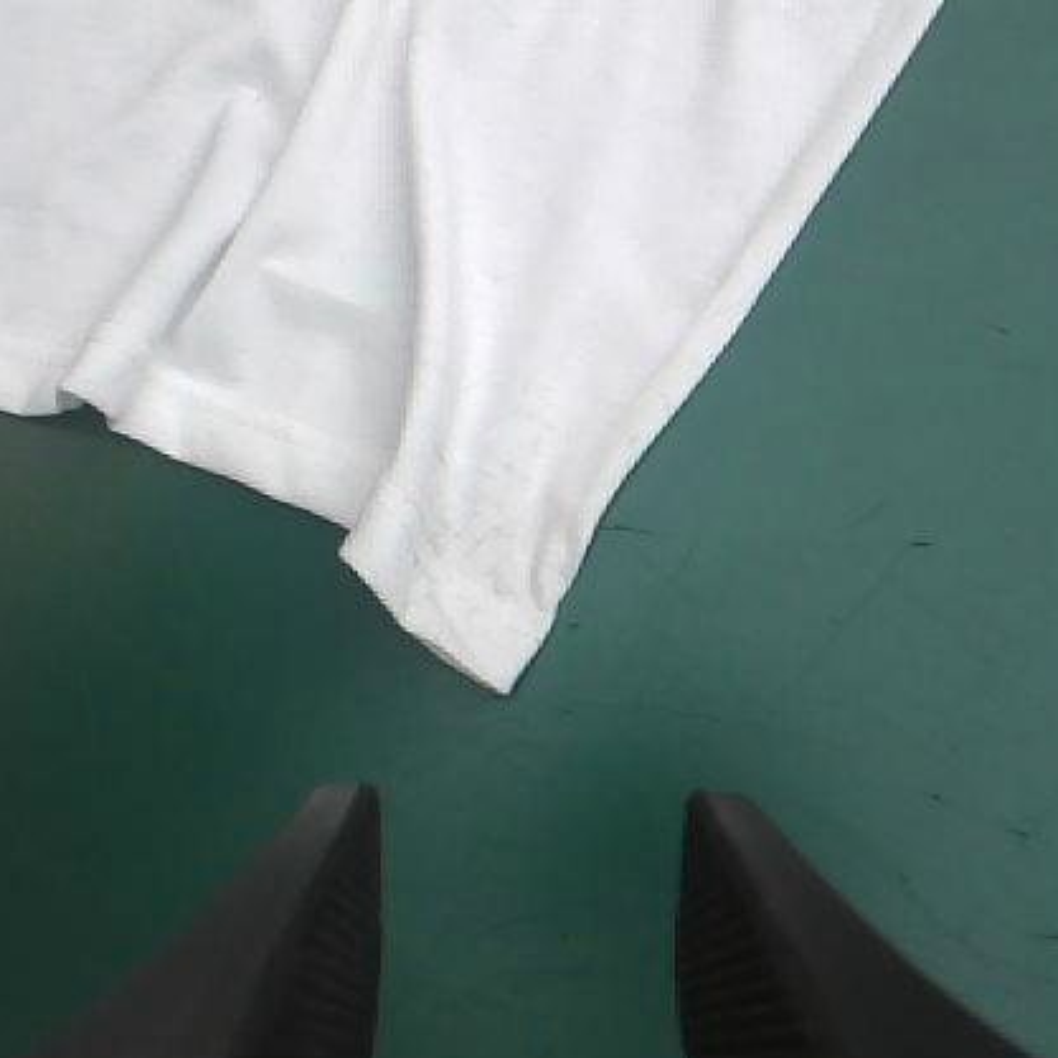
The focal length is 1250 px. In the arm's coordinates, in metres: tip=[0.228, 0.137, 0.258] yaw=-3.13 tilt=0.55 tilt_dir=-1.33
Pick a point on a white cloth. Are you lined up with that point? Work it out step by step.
White cloth: pixel (402, 265)
Going straight down, the gripper lands at: (615, 815)
Gap right in the picture ≈ -0.055 m
Gap up in the picture ≈ 0.138 m
Picture right, in the arm's axes = (cos(yaw), sin(yaw)) = (cos(-3.13), sin(-3.13)) = (-1.000, -0.012)
Picture up, in the arm's axes = (-sin(yaw), cos(yaw)) = (0.012, -1.000)
Move = gap right * picture right + gap up * picture up = -0.055 * (-1.000, -0.012) + 0.138 * (0.012, -1.000) = (0.057, -0.137) m
Goal = tip + move = (0.228, 0.137) + (0.057, -0.137) = (0.285, 0.000) m
Distance to move = sqrt(0.057^2 + (-0.137)^2) = 0.148 m
Lined up (within 0.02 m)? 0.148 >= 0.02, so no
